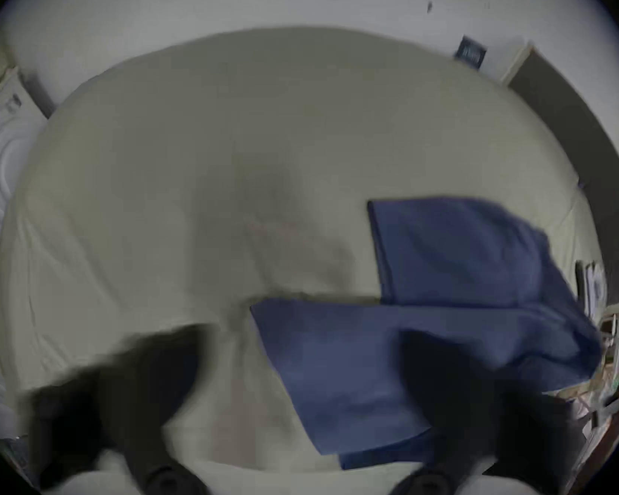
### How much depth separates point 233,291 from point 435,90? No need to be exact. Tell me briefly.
by 156 mm

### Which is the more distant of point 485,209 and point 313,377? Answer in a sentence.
It's point 485,209.

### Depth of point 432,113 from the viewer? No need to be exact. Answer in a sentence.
It's 294 mm away.

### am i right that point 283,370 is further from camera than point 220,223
no

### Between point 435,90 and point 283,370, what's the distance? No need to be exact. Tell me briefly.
Around 574 mm, point to point.

